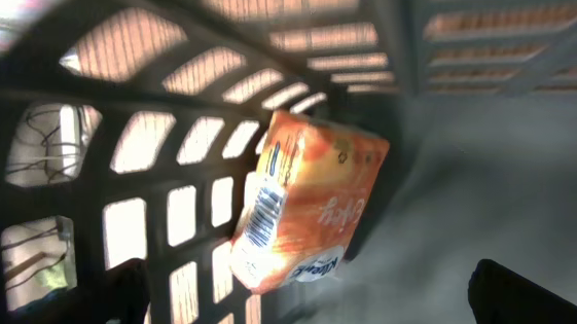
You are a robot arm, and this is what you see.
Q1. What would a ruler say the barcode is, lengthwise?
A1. 0.027 meters

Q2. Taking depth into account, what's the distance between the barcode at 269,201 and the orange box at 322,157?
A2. 0.028 meters

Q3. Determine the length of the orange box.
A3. 0.072 meters

